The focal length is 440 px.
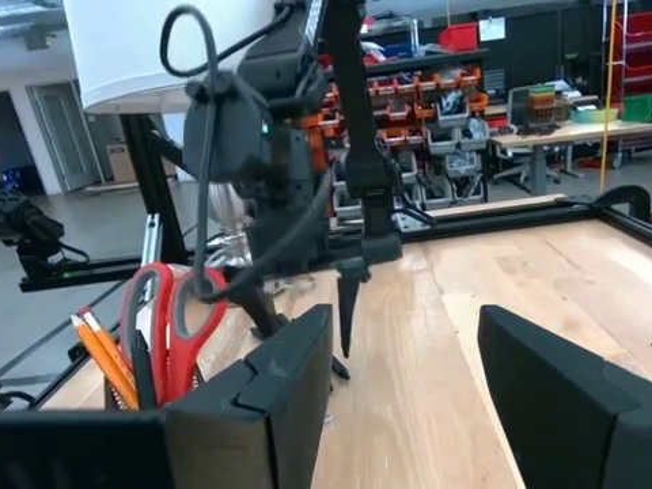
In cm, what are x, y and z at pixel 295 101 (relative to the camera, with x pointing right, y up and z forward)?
(-2.4, 11.5, 35.8)

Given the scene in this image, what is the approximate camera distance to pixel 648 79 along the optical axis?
332.9 centimetres

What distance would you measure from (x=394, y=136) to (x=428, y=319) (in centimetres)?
189.2

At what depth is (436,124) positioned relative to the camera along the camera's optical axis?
7.019ft

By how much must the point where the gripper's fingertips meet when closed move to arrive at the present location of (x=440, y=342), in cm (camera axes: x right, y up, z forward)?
(9.6, -8.0, 32.5)

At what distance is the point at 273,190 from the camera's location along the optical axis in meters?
0.339

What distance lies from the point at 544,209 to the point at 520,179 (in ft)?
9.565

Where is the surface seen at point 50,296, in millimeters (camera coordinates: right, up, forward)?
(-1974, -378, 3331)

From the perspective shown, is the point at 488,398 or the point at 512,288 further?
the point at 512,288

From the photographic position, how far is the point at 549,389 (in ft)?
0.230

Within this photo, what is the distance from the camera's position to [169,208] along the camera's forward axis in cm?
74.4

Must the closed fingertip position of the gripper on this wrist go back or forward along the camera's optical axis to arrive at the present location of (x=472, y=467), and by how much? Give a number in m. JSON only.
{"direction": "forward", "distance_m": 0.179}

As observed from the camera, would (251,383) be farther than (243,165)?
No

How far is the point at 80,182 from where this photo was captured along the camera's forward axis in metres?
5.521

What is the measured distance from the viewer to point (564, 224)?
67.9 cm

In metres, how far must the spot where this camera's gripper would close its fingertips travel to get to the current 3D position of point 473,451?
0.243

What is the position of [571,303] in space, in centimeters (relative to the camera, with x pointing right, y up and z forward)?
(26.7, -6.4, 45.6)

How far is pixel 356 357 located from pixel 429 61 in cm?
197.1

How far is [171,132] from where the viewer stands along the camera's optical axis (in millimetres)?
727

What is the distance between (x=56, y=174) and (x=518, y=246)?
5.832 m

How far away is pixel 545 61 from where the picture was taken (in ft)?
11.337

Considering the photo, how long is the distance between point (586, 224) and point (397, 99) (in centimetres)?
163.6

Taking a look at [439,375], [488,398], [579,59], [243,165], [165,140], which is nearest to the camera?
[243,165]

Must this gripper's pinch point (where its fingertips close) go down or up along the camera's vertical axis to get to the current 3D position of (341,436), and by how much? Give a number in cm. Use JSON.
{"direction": "down", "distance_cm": 12.9}

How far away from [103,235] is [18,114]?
2598 mm

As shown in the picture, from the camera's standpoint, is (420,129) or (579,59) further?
(579,59)

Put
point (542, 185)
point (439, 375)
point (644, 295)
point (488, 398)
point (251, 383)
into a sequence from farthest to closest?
point (542, 185) > point (644, 295) > point (439, 375) > point (488, 398) > point (251, 383)
